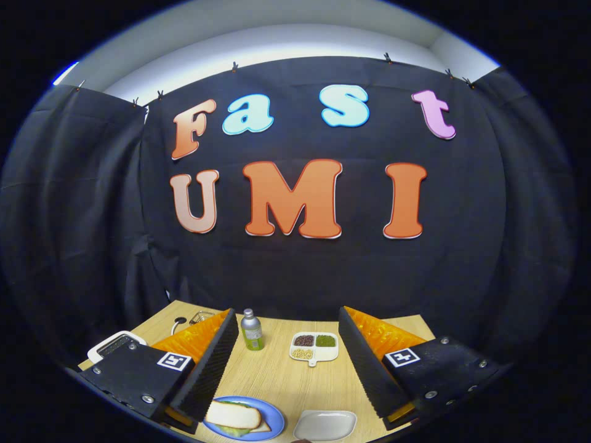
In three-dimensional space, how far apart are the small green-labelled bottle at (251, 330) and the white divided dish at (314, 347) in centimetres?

22 cm

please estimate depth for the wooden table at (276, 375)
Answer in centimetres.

41 cm

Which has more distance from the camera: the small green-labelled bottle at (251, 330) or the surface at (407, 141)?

The surface at (407, 141)

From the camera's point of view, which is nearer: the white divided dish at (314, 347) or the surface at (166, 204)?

The white divided dish at (314, 347)

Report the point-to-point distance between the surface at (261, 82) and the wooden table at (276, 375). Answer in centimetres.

129 cm

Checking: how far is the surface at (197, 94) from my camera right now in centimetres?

80 cm

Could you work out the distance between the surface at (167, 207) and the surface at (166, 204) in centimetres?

2 cm

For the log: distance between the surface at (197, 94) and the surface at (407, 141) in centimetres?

107 cm

